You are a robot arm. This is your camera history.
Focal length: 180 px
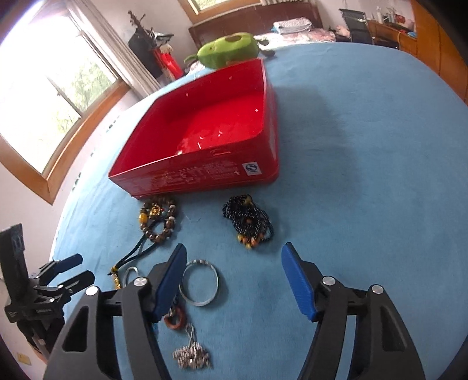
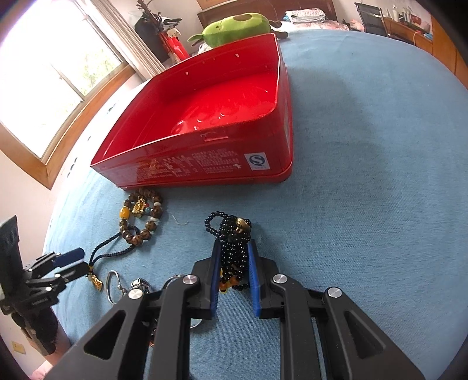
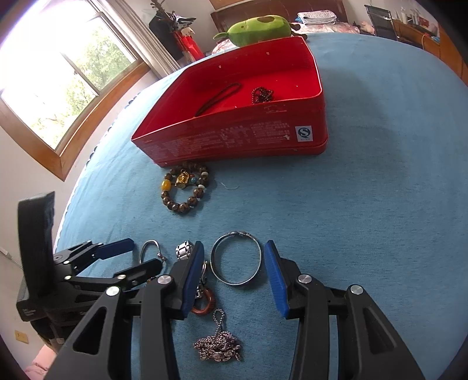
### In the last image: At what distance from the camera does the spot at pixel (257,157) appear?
It's 7.7 inches away.

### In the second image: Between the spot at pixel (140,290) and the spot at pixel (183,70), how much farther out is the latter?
I'd say 7.8 inches.

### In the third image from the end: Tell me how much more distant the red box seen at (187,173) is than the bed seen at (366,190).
Around 1.9 inches, I think.

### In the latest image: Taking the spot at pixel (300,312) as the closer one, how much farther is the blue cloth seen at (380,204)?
My estimate is 2.3 inches.

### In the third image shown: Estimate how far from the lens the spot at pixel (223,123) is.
Depth: 6.3 inches.

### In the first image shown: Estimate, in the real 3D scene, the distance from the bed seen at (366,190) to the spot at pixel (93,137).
Somewhere around 71.8 inches.

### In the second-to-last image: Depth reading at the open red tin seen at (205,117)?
9.3 inches.

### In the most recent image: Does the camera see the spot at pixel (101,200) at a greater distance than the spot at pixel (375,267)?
yes

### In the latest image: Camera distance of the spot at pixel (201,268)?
4.0 inches from the camera.

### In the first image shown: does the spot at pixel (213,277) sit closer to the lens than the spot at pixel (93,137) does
yes

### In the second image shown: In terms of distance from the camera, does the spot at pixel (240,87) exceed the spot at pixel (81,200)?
no

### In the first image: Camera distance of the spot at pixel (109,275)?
Looks like 8.9 inches.

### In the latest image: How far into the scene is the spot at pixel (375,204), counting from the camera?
About 4.8 inches from the camera.

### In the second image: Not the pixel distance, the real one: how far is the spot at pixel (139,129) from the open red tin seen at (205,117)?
Best guess: 5.1 inches.

